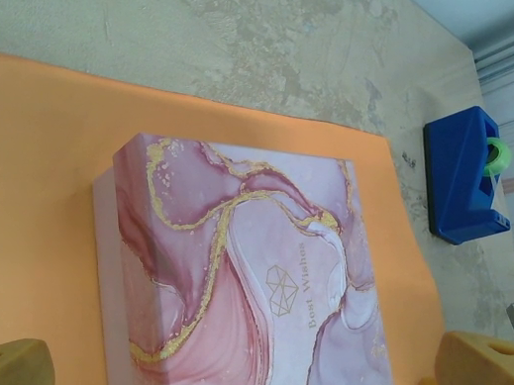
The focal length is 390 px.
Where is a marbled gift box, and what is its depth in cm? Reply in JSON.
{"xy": [246, 344], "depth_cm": 17.2}
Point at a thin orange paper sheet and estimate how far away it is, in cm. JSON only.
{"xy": [24, 134], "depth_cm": 19.7}
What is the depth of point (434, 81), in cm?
56.8
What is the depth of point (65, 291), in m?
0.194
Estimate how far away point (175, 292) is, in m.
0.154
